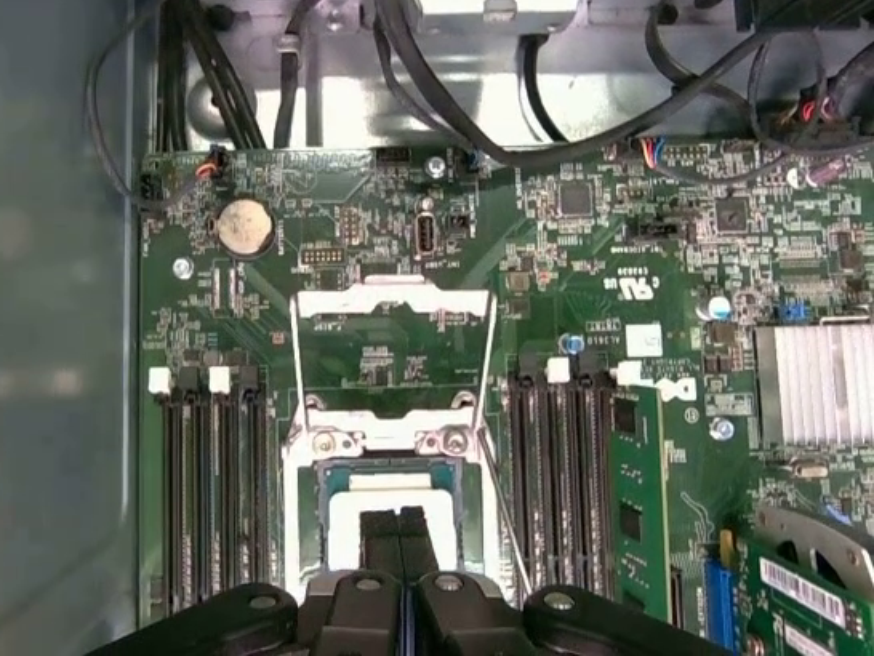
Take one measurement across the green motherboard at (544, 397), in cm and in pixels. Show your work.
Actual size ~ 23.0 cm
Edge pixels: (141, 397), (789, 397)
Size in pixels = 789 - 141 = 648 px
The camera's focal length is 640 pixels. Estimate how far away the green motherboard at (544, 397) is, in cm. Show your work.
Distance = focal length * actual size / size in pixels = 640 * 23.0 / 648 = 22.7 cm
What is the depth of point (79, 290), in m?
0.19
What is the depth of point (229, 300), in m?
0.23
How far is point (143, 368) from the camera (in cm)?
23.2
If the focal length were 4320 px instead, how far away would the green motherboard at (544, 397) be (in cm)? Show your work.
Distance = focal length * actual size / size in pixels = 4320 * 23.0 / 648 = 153.3 cm
